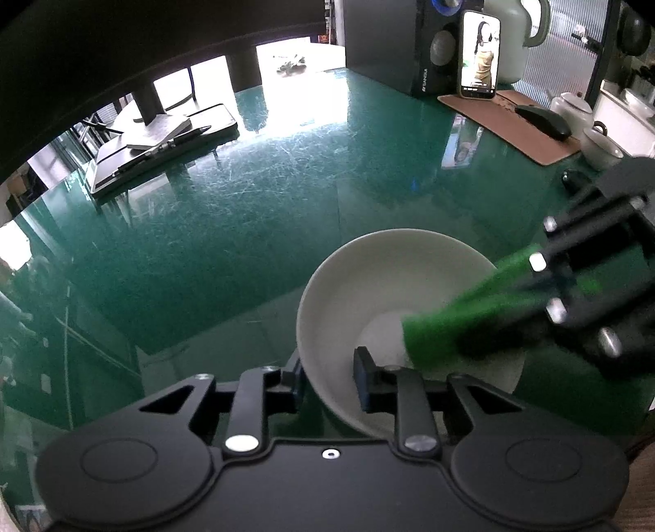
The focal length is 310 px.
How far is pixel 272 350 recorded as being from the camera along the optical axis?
19.4cm

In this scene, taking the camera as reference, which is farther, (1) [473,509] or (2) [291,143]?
(2) [291,143]

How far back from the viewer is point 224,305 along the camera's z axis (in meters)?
0.215

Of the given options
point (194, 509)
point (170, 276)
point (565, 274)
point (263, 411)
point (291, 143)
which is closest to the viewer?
point (194, 509)

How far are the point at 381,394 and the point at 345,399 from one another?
0.124ft

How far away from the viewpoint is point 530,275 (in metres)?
0.121

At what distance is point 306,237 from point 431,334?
5.79 inches

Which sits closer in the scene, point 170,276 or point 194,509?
point 194,509

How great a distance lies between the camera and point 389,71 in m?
0.417

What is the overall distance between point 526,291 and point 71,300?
0.367 m

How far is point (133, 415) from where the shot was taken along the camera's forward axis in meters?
0.063

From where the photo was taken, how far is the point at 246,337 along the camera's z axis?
200 mm

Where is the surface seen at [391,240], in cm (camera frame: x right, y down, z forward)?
(3.2, -2.4, 16.6)

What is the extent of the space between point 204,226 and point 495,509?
0.285 m

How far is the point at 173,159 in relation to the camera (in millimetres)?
337

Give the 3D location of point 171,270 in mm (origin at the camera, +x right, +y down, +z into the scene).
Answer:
(-139, -11, 235)

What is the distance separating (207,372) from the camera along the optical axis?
7.33 inches

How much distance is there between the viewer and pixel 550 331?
98mm

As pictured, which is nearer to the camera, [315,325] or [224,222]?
[315,325]

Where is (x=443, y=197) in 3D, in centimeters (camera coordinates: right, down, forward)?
(10.6, -8.2, 27.0)

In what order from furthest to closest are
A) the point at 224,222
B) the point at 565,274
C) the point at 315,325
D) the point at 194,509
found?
the point at 224,222 > the point at 315,325 > the point at 565,274 > the point at 194,509

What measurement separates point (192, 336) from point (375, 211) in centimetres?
18.1

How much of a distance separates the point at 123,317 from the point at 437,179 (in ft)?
1.061
